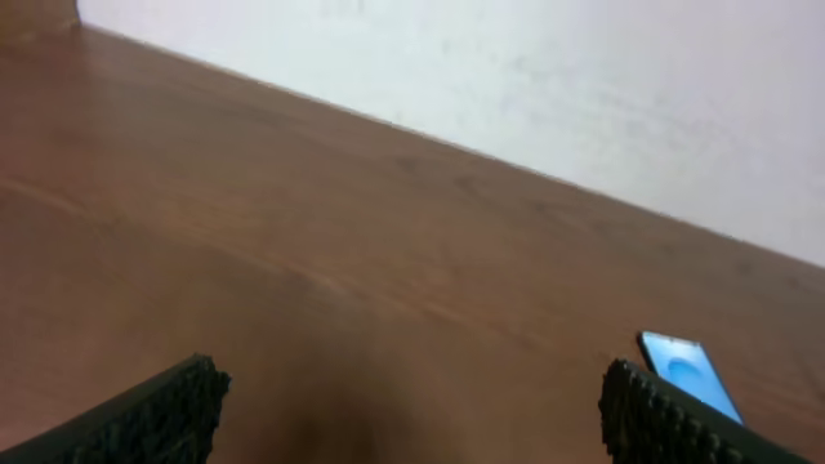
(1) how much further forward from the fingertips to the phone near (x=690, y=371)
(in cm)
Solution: It's 23.5 centimeters.
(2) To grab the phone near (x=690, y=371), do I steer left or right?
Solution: Looks like right.
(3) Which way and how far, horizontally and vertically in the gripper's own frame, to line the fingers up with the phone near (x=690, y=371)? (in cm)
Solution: The gripper should go 26.8 centimeters right and 22.9 centimeters down.
